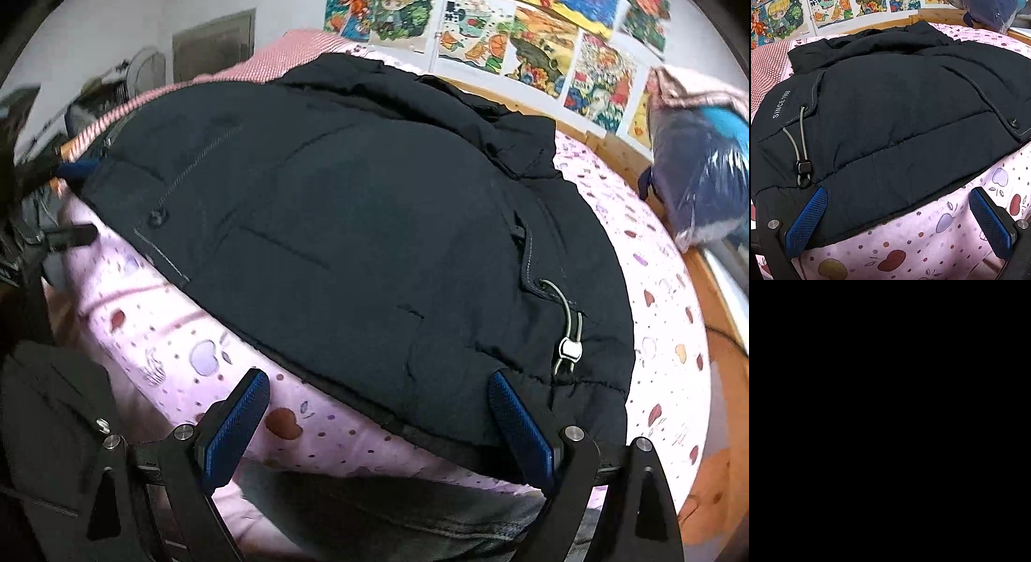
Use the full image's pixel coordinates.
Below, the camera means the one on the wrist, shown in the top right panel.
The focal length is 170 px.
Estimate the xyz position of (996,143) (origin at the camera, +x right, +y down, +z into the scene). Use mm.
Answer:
(85, 3, 120)

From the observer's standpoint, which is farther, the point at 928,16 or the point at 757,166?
the point at 928,16

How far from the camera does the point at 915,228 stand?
0.338 ft

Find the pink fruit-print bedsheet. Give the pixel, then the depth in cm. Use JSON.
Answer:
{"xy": [901, 260], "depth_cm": 9.6}

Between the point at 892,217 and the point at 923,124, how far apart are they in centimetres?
7.3

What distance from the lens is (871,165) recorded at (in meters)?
0.118

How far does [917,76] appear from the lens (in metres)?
0.157

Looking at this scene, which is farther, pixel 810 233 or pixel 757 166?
pixel 757 166

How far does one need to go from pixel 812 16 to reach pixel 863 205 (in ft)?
4.056

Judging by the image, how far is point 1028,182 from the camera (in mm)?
127

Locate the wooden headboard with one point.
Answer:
(873, 26)

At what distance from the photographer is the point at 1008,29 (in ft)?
1.559

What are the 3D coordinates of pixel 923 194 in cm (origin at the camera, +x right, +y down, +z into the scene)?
(2.1, 3.4, 10.4)

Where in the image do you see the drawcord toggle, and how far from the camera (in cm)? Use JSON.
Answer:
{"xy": [804, 168], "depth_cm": 11.3}

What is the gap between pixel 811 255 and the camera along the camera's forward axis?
0.291ft

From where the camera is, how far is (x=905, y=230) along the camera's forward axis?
10.2 centimetres

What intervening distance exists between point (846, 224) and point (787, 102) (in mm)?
137

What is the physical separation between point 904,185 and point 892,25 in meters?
1.241

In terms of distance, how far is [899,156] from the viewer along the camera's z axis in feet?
0.396
